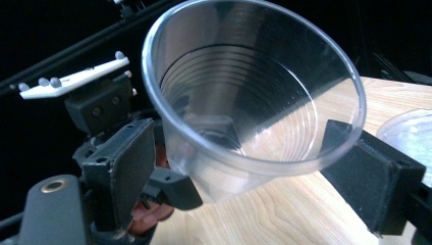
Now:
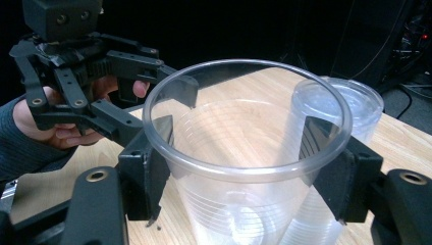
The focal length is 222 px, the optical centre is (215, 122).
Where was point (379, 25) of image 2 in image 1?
out of view
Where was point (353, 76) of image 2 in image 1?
out of view
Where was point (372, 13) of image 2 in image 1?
out of view
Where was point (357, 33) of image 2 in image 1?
out of view
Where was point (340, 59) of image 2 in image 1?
out of view
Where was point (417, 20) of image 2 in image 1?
out of view
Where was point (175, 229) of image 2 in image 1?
out of view
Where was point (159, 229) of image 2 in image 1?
out of view
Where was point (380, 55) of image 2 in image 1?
out of view
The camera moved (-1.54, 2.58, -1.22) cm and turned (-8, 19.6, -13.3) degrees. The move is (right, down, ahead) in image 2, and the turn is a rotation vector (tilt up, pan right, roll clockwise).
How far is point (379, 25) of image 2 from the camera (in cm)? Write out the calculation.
Match in image 1: out of view, so can't triangulate
Estimated depth ≈ 113.1 cm
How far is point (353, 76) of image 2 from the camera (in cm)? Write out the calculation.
Match in image 1: out of view, so can't triangulate
Estimated depth ≈ 133.7 cm
